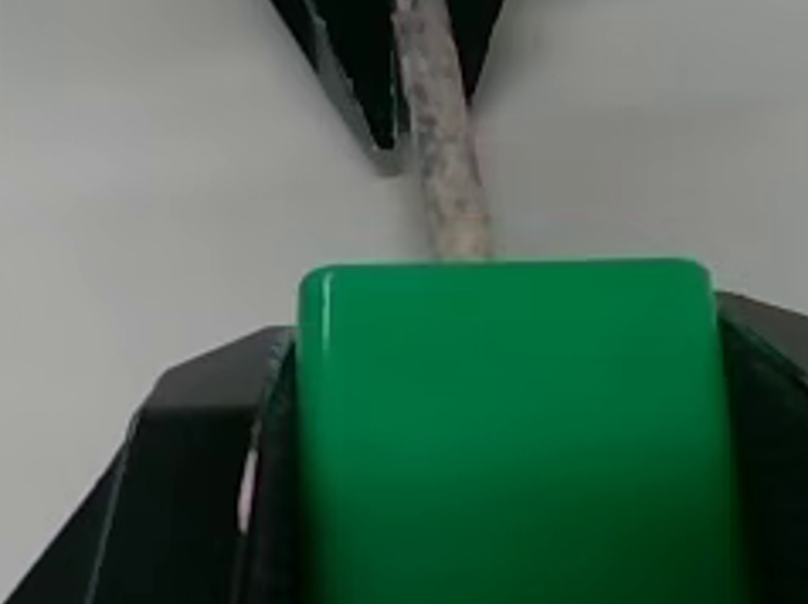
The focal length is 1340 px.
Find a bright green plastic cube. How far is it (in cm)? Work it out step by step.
Position in the image: (517, 422)
Edges: (305, 513), (736, 502)
Span in the image = sqrt((736 - 305)^2 + (513 - 502)^2) = 431 px
Actual span ≈ 2.6 cm
Distance = focal length * actual span / span in the image = 1340 * 2.6 / 431 = 8.1 cm
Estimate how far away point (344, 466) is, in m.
0.08
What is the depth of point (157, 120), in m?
0.12
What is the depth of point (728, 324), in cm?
8.6
